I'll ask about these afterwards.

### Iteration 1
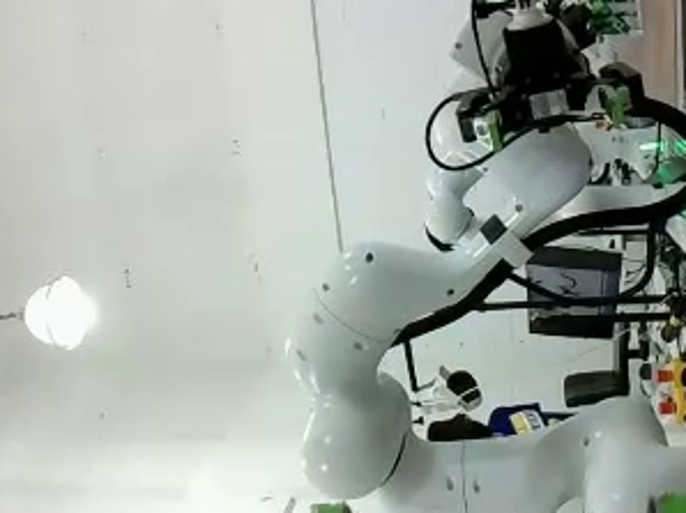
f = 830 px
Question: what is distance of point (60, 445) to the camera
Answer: about 4.04 meters

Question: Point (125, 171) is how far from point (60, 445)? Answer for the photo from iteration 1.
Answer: about 1.56 meters


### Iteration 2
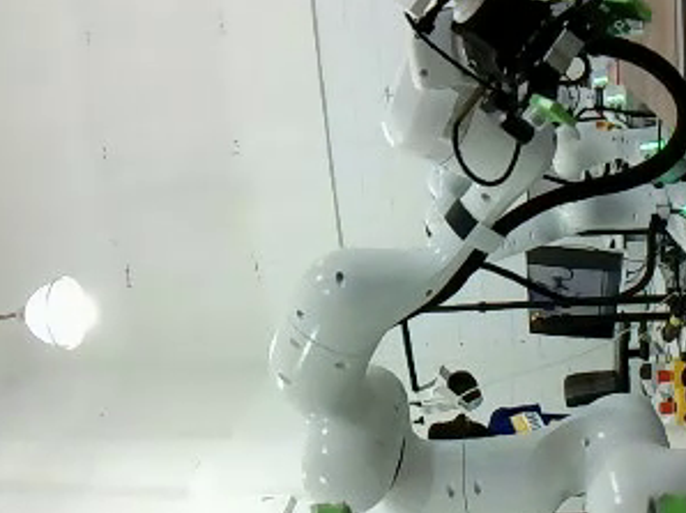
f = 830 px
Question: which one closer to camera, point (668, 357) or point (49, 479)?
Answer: point (668, 357)

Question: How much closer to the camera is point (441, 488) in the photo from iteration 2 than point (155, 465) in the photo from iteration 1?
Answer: 2.89 meters

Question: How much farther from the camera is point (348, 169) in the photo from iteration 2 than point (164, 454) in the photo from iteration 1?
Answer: 0.64 meters


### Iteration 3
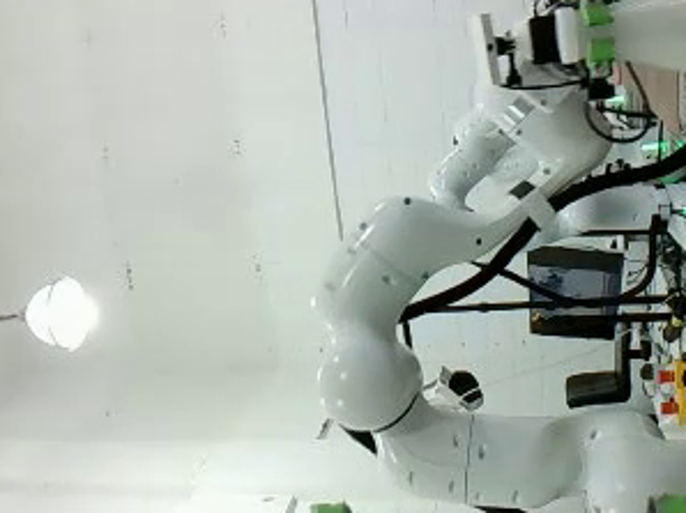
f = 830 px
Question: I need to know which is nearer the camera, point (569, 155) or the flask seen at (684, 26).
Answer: the flask seen at (684, 26)

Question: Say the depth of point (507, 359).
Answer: about 4.38 meters

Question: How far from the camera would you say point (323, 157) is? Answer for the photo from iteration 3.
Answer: about 4.50 meters

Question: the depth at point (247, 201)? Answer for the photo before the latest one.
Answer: about 4.63 meters

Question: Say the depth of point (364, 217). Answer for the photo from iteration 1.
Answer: about 4.63 meters

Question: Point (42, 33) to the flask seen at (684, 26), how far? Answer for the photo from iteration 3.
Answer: about 4.34 meters

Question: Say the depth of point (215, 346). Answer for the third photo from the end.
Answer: about 4.90 meters

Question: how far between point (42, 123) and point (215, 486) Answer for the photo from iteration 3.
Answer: about 2.33 meters

